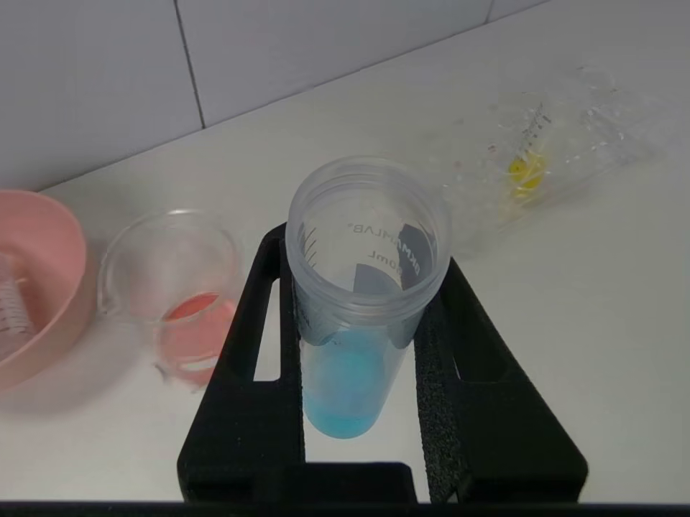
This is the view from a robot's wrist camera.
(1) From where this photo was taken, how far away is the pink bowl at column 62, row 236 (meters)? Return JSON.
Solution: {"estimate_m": 0.327}
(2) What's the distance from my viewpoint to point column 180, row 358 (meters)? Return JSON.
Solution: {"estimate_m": 0.312}
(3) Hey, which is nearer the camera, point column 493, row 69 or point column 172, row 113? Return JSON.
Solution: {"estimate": "point column 172, row 113"}
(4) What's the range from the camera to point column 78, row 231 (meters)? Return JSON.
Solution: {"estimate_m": 0.298}
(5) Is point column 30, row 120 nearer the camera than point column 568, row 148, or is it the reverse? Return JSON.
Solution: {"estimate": "point column 30, row 120"}
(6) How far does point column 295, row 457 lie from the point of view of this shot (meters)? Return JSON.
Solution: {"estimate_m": 0.067}
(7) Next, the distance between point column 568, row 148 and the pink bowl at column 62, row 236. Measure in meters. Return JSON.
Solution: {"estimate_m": 0.472}
